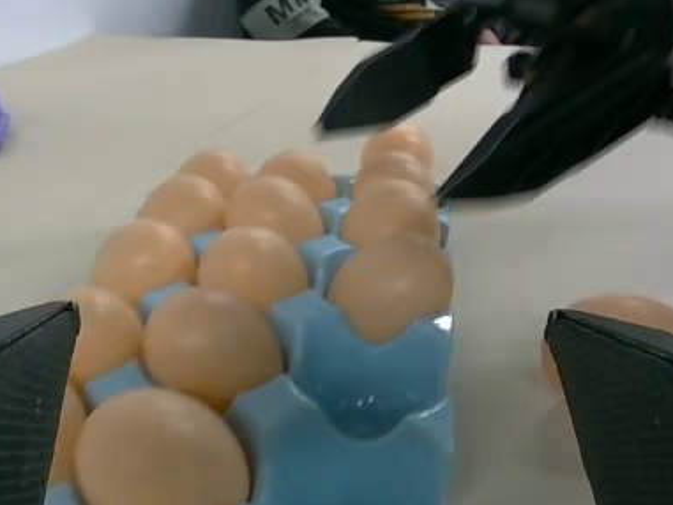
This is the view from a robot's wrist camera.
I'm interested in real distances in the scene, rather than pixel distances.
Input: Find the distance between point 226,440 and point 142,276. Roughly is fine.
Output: About 0.08 m.
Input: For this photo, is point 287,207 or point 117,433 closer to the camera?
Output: Point 117,433.
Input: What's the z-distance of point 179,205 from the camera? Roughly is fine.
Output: About 0.25 m.
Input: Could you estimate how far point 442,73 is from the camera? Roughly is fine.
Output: About 0.27 m.
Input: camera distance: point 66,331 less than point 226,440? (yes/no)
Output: Yes.
